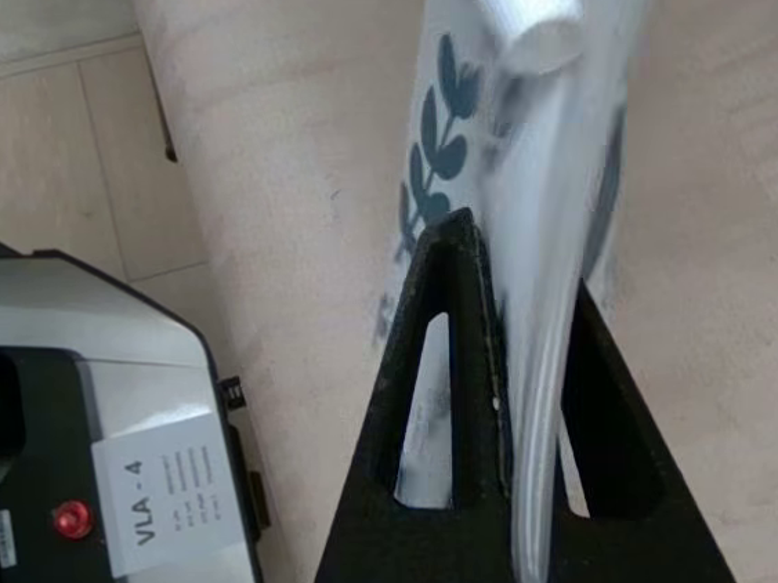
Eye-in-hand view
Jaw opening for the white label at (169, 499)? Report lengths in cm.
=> The estimated width of the white label at (169, 499) is 10.0 centimetres.
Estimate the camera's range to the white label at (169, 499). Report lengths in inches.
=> The z-distance from the camera to the white label at (169, 499) is 27.0 inches.
